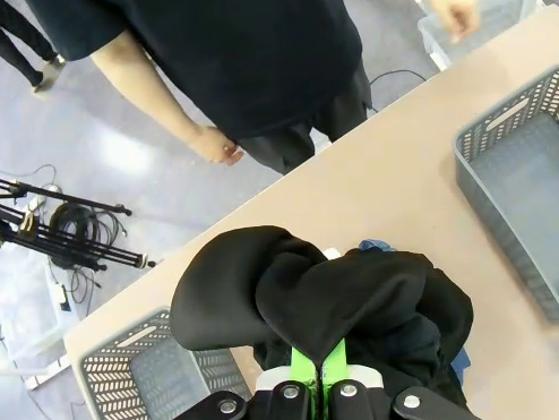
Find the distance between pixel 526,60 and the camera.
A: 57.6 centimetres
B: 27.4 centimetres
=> A
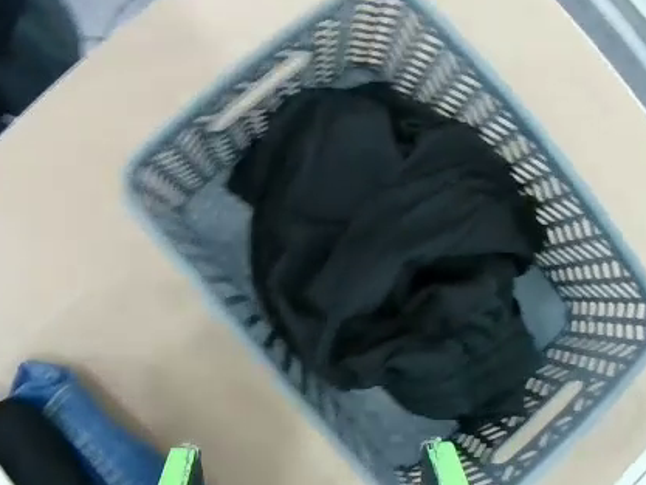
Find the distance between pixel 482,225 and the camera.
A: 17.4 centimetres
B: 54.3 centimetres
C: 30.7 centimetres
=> C
